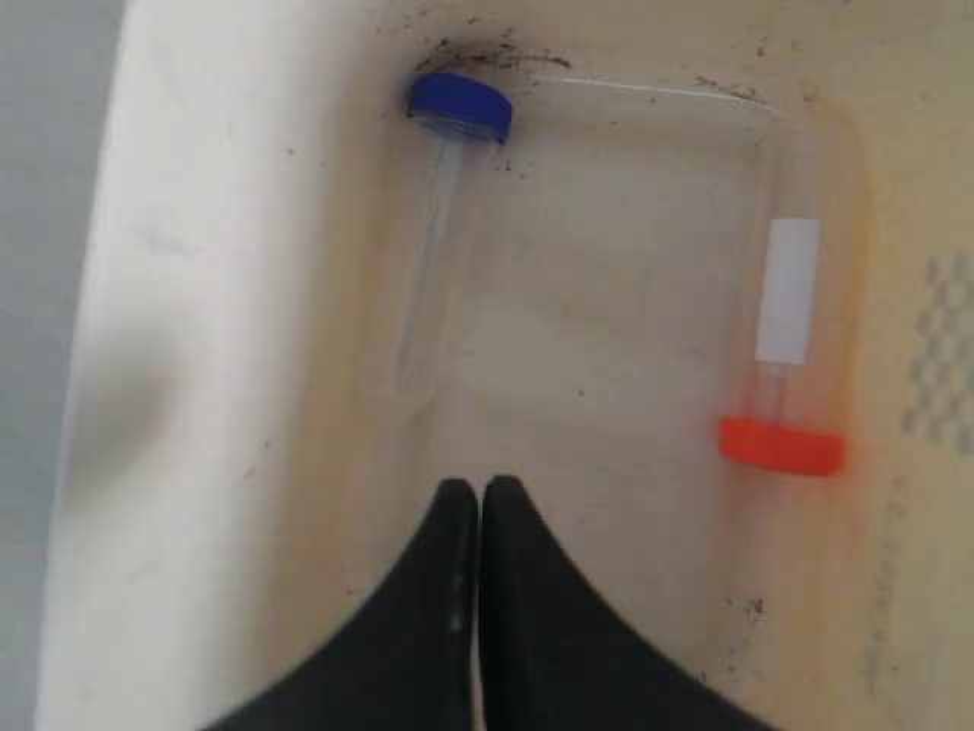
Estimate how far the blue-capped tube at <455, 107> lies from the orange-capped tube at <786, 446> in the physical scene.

14.4 cm.

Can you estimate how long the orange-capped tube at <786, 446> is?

10.6 cm.

